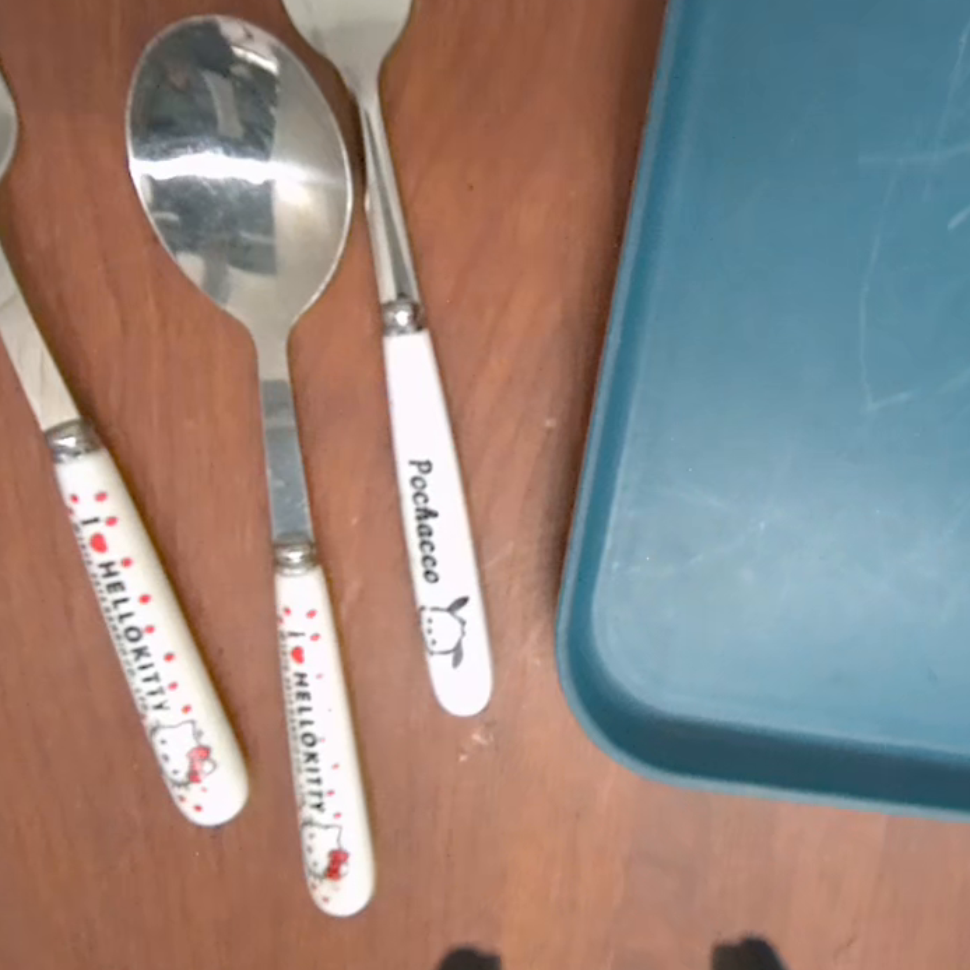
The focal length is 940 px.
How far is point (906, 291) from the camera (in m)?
0.186
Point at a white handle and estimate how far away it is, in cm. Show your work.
Position in the image: (425, 453)
Opposite edges: (408, 333), (466, 714)
Size in the image = √((466 − 408)² + (714 − 333)²) = 385 px
True size ≈ 8.0 cm
Distance from the camera = focal length × true size ÷ size in the image = 940 × 8.0 ÷ 385 = 19.5 cm
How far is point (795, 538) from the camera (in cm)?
20.1
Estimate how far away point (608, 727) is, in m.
0.204
